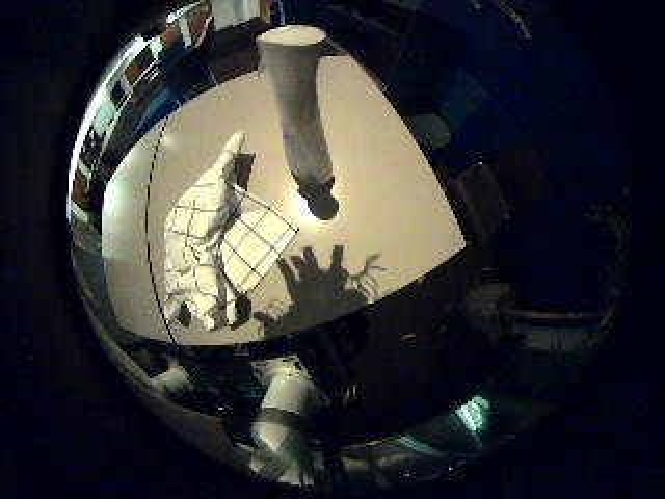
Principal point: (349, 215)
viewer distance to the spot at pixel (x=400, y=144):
38.4 cm
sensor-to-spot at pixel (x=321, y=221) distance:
30.2 cm
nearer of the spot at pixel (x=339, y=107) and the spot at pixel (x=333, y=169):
The spot at pixel (x=333, y=169)
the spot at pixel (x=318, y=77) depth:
42.9 cm
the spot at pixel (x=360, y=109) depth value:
40.3 cm
